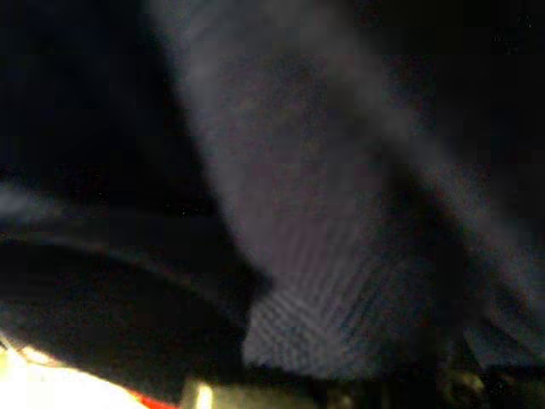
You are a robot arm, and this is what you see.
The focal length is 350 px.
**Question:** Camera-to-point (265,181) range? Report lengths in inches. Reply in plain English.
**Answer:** Close to 3.0 inches.

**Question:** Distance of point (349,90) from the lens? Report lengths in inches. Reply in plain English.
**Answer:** It's 2.8 inches away.

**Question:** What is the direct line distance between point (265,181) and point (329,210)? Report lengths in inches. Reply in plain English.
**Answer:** They're about 0.6 inches apart.

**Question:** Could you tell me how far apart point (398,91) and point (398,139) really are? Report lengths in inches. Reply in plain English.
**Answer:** About 0.7 inches apart.

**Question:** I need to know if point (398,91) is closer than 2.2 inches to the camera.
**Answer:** No.

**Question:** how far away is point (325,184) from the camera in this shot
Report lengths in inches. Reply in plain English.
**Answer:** Its depth is about 2.9 inches.

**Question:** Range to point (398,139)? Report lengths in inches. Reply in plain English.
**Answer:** Looks like 2.9 inches.

